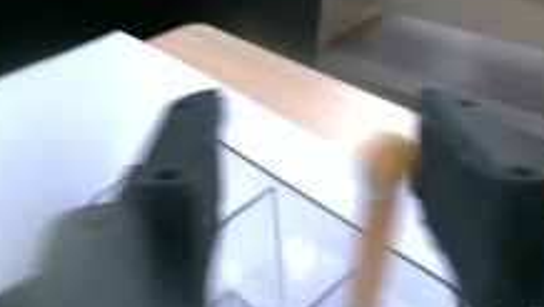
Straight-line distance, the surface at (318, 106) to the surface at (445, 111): 15.0 inches.
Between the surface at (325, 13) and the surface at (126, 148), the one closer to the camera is the surface at (126, 148).
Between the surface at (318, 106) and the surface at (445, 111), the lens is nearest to the surface at (445, 111).
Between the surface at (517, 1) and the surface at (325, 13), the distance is 27.4 inches.
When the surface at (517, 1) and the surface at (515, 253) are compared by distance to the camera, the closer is the surface at (515, 253).
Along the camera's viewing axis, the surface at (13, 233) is 13.4 inches out.
